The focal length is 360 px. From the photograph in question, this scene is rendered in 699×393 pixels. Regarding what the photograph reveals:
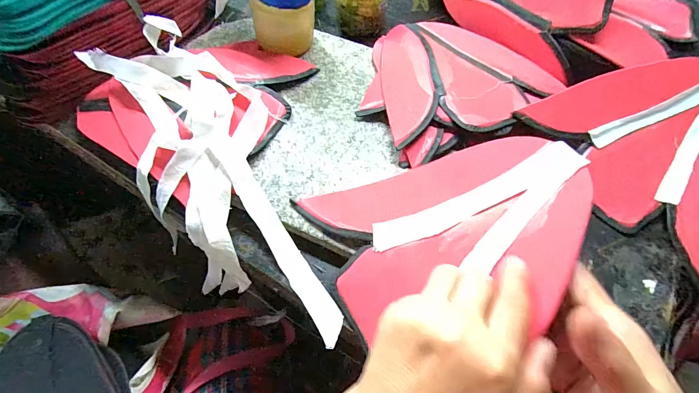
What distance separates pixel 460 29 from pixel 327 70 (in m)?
0.191

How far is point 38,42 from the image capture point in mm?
359

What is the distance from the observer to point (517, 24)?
17.30 inches

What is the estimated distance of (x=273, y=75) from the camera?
430 mm

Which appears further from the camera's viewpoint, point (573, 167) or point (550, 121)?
point (550, 121)

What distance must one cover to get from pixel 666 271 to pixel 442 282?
0.910 feet

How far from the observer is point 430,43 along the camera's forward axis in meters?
0.456

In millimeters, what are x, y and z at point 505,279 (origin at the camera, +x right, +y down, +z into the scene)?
(97, 51, 220)

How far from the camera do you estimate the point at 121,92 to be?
1.330 ft

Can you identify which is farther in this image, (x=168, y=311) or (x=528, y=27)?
(x=168, y=311)

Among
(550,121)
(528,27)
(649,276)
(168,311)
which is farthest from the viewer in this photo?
(168,311)

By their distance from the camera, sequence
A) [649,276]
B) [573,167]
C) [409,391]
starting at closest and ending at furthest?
[409,391] → [573,167] → [649,276]

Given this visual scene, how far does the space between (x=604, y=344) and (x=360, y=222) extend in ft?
0.677

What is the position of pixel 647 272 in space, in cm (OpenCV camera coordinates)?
(28.4, 7.3, 34.0)

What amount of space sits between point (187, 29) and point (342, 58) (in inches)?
8.26

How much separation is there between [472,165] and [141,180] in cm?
32.7

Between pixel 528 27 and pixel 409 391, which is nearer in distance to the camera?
pixel 409 391

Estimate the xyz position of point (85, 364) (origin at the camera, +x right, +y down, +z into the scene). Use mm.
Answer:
(-332, 212, 447)

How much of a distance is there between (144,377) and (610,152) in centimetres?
61.9

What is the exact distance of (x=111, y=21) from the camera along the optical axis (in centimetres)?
40.2

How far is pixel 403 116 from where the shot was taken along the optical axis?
15.10 inches

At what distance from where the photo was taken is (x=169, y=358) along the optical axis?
49.4cm

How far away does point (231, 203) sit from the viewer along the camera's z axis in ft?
1.153
